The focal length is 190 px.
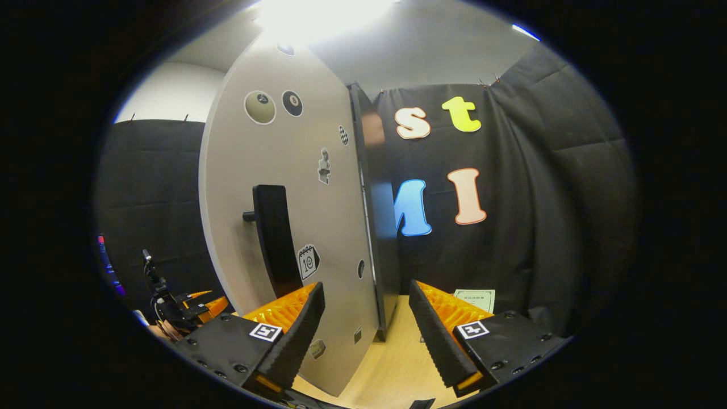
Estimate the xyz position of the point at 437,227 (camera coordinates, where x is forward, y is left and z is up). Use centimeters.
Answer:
(76.6, -32.4, -9.4)

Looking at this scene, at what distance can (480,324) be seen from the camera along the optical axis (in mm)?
61

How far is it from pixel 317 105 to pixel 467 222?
29.72 inches

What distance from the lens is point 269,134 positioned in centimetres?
14.4

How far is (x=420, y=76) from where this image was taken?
2.616ft

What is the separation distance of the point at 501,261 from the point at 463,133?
704mm

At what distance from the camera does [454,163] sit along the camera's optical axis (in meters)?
0.741

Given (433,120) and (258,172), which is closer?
(258,172)

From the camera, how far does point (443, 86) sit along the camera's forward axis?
0.750 m

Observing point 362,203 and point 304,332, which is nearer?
point 304,332

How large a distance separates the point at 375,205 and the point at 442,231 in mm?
512

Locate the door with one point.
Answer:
[295,227]

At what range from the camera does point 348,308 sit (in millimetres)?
256

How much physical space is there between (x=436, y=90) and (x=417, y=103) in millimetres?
172

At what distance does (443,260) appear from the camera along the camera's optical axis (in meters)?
0.748

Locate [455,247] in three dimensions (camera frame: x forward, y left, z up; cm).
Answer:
(73.0, -40.7, -19.6)

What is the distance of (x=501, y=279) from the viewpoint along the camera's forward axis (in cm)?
60.4

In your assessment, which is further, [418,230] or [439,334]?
[418,230]
